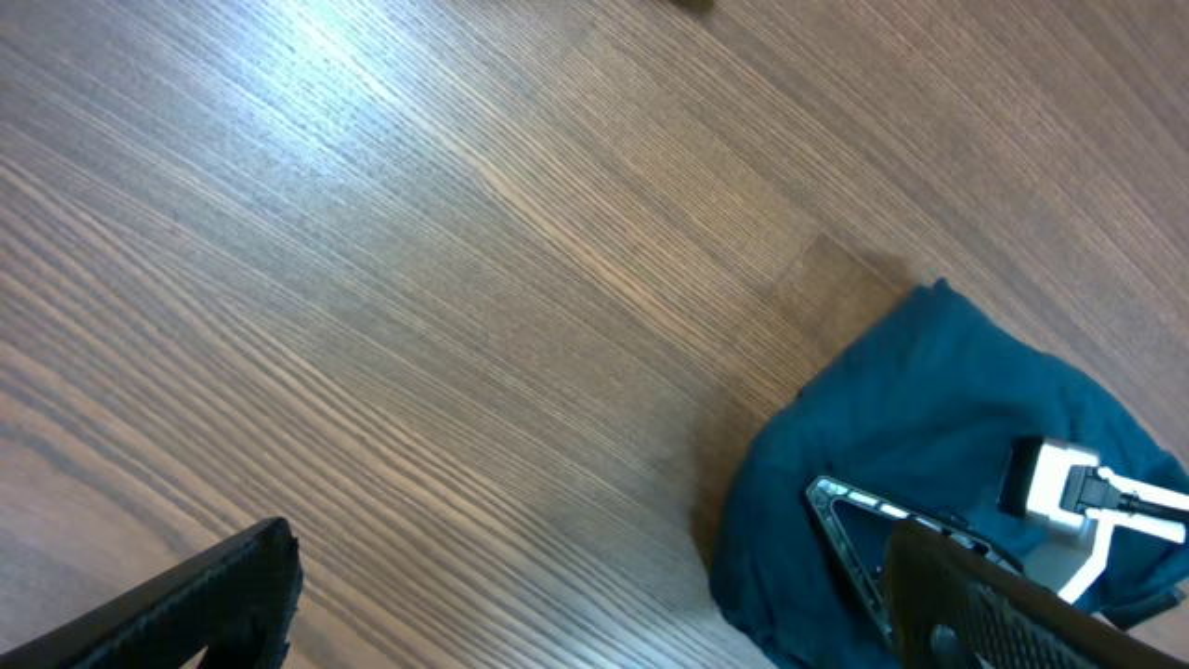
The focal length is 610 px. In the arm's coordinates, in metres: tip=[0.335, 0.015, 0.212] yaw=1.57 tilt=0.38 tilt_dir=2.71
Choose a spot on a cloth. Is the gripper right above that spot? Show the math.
Cloth: at (905, 419)
Going straight down, the gripper lands at: (522, 351)
Error right in the picture ≈ 0.193 m
Error up in the picture ≈ -0.032 m
Picture right, in the arm's axes = (cos(yaw), sin(yaw)) = (cos(1.57), sin(1.57)) = (0.001, 1.000)
Picture up, in the arm's axes = (-sin(yaw), cos(yaw)) = (-1.000, 0.001)
Move = error right × picture right + error up × picture up = 0.193 × (0.001, 1.000) + (-0.032) × (-1.000, 0.001) = (0.032, 0.193) m
New position = tip + move = (0.335, 0.015) + (0.032, 0.193) = (0.367, 0.208) m
Length of the move = √(0.032² + 0.193²) = 0.196 m
Lined up (within 0.02 m)? 0.196 ≥ 0.02, so no
